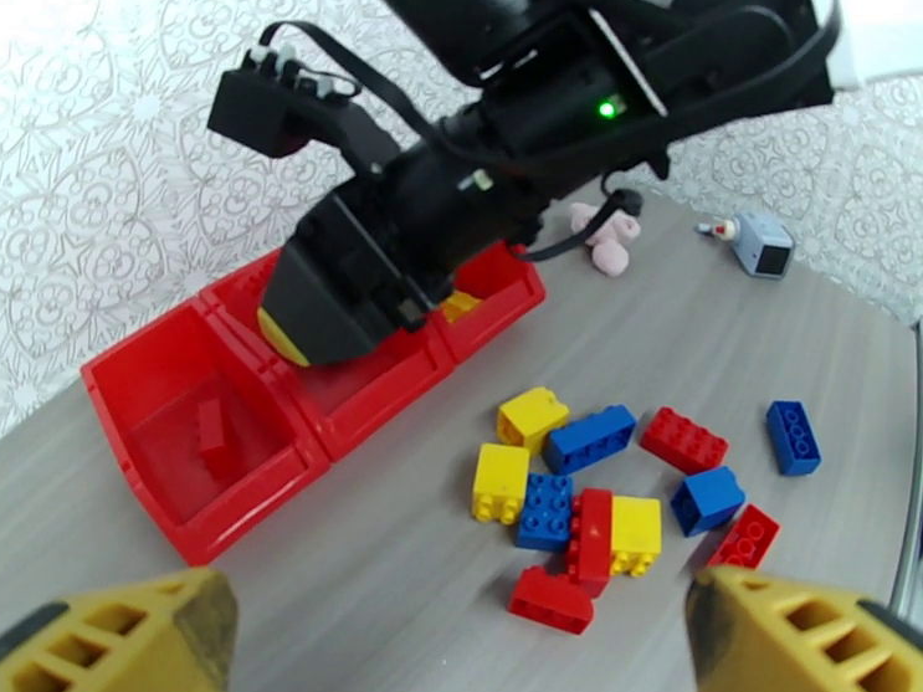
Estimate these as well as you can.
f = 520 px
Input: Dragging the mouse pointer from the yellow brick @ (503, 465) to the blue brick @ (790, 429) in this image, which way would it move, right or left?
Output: Right
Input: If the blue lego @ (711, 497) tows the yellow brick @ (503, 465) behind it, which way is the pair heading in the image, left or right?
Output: Right
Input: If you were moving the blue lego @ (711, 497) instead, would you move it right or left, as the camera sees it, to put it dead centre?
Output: Left
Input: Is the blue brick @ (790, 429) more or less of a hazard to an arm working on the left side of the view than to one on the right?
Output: Less
